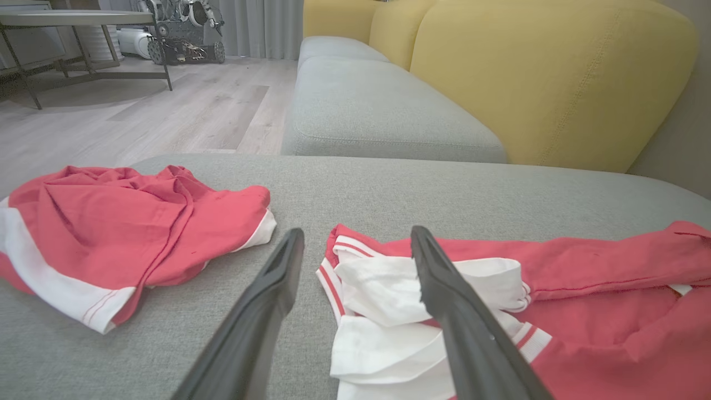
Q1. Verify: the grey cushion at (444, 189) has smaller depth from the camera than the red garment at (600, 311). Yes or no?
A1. No.

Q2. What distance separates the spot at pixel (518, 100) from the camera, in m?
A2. 0.701 meters.

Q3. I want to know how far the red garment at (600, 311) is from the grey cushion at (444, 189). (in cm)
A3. 20.2 centimeters.

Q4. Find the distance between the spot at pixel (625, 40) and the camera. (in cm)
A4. 50.0 centimeters.

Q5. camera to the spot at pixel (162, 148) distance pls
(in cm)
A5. 116.1 centimeters.

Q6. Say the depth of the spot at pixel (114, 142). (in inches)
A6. 46.0 inches.

